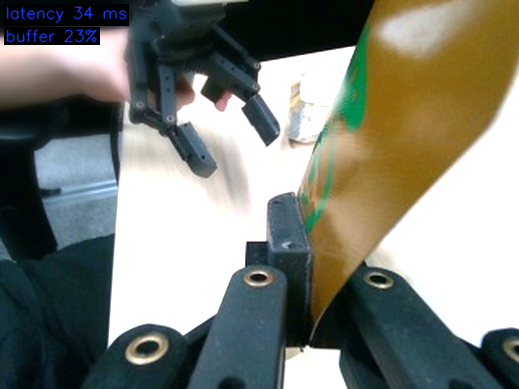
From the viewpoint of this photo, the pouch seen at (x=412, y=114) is 5cm away.
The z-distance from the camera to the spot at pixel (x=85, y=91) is 33cm.
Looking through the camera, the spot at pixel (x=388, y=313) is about 6cm away.
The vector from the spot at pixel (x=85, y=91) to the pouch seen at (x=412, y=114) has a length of 35cm.
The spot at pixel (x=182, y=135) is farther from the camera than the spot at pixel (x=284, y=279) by 18cm.
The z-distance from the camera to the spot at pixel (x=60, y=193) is 125cm.
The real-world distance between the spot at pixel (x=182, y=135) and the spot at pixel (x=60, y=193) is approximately 119cm.
